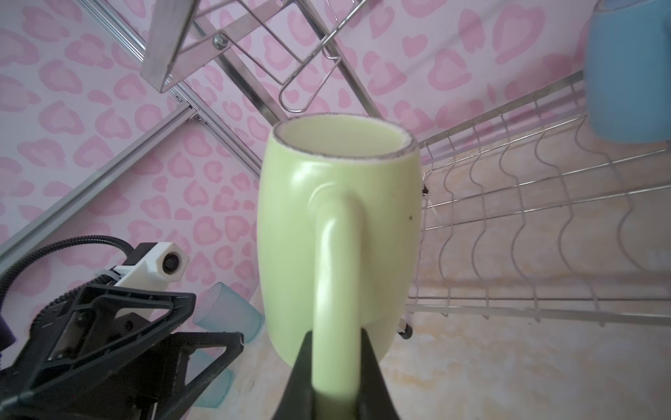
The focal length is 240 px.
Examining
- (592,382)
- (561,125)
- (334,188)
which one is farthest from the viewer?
(561,125)

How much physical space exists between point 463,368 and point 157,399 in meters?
0.272

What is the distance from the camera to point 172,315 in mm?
155

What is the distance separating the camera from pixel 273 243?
0.083m

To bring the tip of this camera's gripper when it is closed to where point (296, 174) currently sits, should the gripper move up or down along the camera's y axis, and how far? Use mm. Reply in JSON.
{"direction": "up", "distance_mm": 61}

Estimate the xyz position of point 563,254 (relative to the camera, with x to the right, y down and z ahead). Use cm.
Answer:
(23.0, 4.1, 23.5)

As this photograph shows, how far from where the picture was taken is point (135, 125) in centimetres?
54.4

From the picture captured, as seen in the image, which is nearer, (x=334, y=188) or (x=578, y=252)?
(x=334, y=188)

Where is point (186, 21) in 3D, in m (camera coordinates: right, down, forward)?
(-0.062, -0.075, 0.099)

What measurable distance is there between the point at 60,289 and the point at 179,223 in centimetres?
21.9

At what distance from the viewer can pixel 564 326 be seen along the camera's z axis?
20.2 centimetres

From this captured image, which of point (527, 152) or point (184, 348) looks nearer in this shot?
point (184, 348)

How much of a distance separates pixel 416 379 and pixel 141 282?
28.9 centimetres

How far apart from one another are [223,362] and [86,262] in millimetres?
479

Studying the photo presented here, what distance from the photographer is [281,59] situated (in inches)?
18.55

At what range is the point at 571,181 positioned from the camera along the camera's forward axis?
0.895 feet

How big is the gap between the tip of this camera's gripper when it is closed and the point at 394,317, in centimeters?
2.8

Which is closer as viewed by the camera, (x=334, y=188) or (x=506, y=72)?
(x=334, y=188)

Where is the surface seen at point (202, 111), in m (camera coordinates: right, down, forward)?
(-0.351, -0.250, 0.626)

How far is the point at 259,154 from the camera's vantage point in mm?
704

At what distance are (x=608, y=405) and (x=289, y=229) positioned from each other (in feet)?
0.842

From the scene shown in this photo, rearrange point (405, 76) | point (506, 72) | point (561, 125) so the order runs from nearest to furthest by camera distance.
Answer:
point (561, 125) < point (506, 72) < point (405, 76)

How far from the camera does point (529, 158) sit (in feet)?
1.070

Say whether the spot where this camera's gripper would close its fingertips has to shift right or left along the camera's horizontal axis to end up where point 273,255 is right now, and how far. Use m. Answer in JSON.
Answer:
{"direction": "left", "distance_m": 0.021}

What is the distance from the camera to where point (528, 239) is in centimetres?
26.4

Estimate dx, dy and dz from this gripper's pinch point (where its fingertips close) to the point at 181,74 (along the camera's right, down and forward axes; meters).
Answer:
(-0.096, -0.132, 0.056)

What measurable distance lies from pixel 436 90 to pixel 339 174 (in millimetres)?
419
